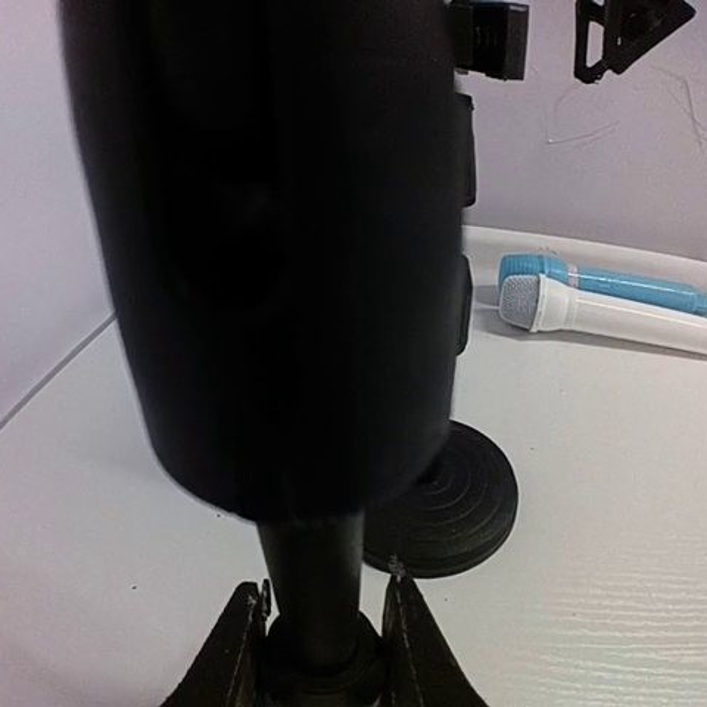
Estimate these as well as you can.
- Sorting items by how far they are from the camera, closest first, does the black clip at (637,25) come after the white microphone?
- No
- If the white microphone were pushed to the left in the image, would it end up nearer the photo's centre?
- Yes
